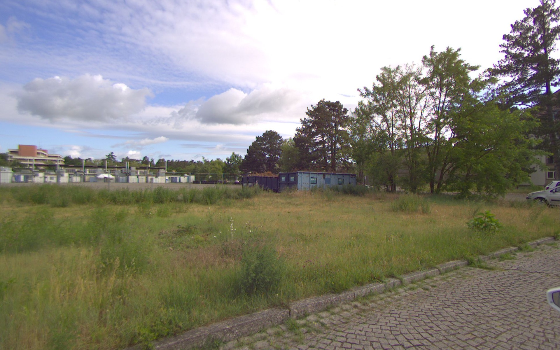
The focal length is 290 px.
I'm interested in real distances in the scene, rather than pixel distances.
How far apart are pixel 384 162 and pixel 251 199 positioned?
1069 cm

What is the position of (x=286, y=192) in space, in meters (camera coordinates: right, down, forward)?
(0.27, 0.96, 19.09)

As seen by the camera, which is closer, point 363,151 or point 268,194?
point 268,194

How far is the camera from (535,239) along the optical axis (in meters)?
7.53

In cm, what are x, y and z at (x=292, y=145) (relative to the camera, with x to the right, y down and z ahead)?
(267, -776, 7431)

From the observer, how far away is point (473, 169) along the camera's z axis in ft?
56.8

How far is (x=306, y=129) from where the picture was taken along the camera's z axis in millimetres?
61645

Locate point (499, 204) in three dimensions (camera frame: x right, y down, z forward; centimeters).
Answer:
(1131, 139, 1494)

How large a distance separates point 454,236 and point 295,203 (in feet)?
30.0

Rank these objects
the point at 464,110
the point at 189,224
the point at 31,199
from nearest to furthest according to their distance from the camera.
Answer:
the point at 189,224 → the point at 31,199 → the point at 464,110

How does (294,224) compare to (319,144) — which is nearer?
(294,224)

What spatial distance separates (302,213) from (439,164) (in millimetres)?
14233

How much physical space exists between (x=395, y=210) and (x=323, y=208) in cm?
314

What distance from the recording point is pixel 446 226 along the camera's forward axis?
7.40 metres

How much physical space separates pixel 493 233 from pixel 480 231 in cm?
27

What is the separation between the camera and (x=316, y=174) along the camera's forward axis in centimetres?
2262

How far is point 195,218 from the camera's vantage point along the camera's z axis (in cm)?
914

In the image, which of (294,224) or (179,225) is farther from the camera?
(294,224)

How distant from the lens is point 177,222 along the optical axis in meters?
8.37

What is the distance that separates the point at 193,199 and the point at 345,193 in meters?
10.5

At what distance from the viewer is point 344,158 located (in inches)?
2282

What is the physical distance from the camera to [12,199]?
1264 centimetres

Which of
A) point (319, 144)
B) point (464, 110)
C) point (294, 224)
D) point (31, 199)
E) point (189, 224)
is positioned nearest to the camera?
point (189, 224)
